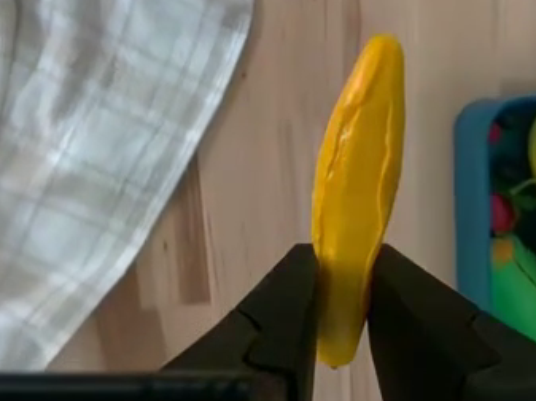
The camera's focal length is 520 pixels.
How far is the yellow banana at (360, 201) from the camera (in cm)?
9.9
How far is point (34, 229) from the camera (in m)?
0.309
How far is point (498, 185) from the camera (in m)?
0.305
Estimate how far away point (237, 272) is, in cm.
32.7
